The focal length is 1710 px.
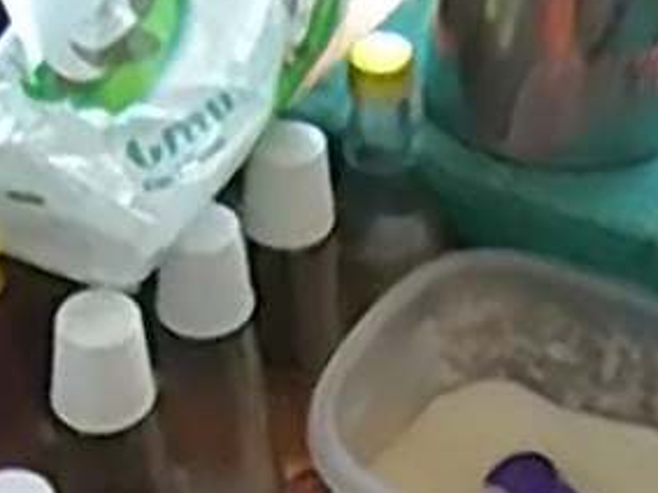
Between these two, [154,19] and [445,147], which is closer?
[154,19]

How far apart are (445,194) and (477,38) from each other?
0.071 meters

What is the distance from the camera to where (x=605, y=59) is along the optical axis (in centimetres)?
72.9

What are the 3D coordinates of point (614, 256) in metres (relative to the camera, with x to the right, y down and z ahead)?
(0.122, 0.004, 0.741)

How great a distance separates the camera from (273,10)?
660 mm

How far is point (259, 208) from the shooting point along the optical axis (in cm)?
69.2

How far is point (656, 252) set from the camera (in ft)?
2.403

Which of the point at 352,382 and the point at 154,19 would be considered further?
the point at 352,382

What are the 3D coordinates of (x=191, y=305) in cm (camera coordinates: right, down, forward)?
(-5.3, 2.3, 66.0)

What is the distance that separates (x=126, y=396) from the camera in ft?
2.057

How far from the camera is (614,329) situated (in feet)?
2.514

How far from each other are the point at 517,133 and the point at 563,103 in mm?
25

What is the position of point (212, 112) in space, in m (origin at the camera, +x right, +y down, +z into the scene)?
(-0.043, -0.049, 0.624)

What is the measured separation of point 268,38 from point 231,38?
23mm

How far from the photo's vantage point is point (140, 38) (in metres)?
0.611

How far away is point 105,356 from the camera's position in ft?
2.026

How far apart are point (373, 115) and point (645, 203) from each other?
0.406ft

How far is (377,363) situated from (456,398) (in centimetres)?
4.5

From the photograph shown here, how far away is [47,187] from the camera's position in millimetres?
597

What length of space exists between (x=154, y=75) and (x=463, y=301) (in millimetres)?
231
